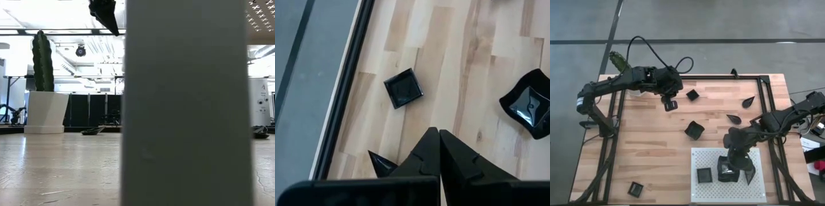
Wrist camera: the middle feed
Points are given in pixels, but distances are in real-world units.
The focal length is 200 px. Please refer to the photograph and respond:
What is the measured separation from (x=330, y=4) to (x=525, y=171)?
1765mm

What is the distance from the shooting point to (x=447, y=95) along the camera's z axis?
38.6 cm

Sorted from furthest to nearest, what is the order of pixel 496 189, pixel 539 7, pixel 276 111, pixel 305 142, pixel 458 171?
pixel 276 111
pixel 305 142
pixel 539 7
pixel 458 171
pixel 496 189

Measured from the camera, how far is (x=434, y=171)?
6.3cm

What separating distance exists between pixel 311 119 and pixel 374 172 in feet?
4.093

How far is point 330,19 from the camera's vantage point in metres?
1.583

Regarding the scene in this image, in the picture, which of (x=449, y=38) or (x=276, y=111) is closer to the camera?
(x=449, y=38)

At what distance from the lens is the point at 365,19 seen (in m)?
0.454

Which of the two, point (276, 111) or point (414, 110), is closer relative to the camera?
point (414, 110)

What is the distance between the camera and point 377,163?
37.4 cm

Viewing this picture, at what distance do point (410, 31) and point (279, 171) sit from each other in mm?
1534

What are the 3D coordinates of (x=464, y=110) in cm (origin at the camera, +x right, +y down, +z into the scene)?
(9.6, 1.4, 37.2)

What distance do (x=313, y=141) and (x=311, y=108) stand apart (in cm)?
23.8

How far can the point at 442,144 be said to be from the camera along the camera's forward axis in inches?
3.33

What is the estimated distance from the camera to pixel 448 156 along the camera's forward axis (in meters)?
0.079

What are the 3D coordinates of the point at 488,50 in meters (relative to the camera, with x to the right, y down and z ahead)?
(0.145, -0.099, 0.380)

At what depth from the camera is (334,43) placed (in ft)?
5.021

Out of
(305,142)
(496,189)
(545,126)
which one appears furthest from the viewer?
(305,142)

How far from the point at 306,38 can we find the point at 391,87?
151.7 cm

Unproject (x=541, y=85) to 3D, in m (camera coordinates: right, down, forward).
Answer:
(0.209, -0.029, 0.318)

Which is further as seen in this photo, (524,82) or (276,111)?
(276,111)

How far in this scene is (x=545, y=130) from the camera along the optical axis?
11.88 inches

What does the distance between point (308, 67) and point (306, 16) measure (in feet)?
1.426
